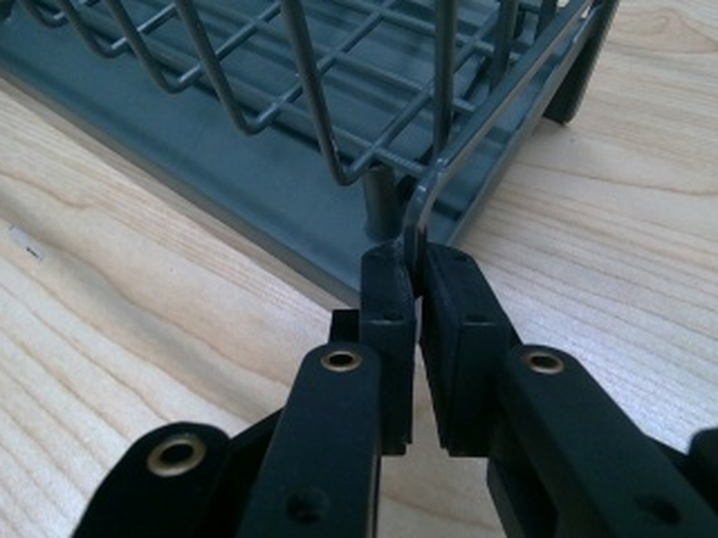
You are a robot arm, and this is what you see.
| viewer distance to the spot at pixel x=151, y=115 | 15.6cm. |
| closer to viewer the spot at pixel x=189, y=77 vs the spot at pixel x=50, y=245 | The spot at pixel x=189, y=77. |
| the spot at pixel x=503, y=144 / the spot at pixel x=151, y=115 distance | 11.1cm. |
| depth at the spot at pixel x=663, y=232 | 13.5cm. |
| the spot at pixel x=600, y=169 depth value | 14.8cm. |
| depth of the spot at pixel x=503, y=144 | 11.2cm. |
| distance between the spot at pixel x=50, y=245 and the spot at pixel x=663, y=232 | 18.8cm. |
